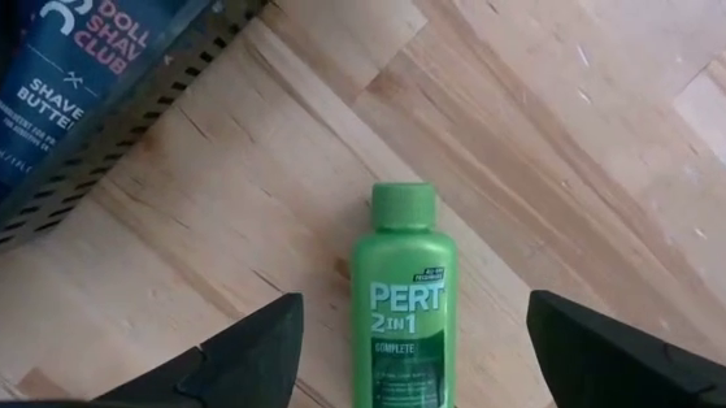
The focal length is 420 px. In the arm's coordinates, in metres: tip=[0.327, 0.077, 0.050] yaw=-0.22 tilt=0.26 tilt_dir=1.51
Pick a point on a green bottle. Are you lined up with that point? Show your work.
Green bottle: pixel (403, 322)
Spot straight below the gripper: (419, 279)
Offset right in the image ≈ -0.005 m
Offset up in the image ≈ -0.014 m
Image right, in the arm's axes = (cos(yaw), sin(yaw)) = (cos(-0.22), sin(-0.22)) = (0.976, -0.218)
Image up, in the arm's axes = (-sin(yaw), cos(yaw)) = (0.218, 0.976)
Move = offset right × image right + offset up × image up = -0.005 × (0.976, -0.218) + (-0.014) × (0.218, 0.976) = (-0.008, -0.013) m
New position = tip + move = (0.327, 0.077) + (-0.008, -0.013) = (0.319, 0.064) m
Distance to move = √((-0.008)² + (-0.013)²) = 0.015 m
Lined up (within 0.02 m)? 0.015 < 0.02, so yes
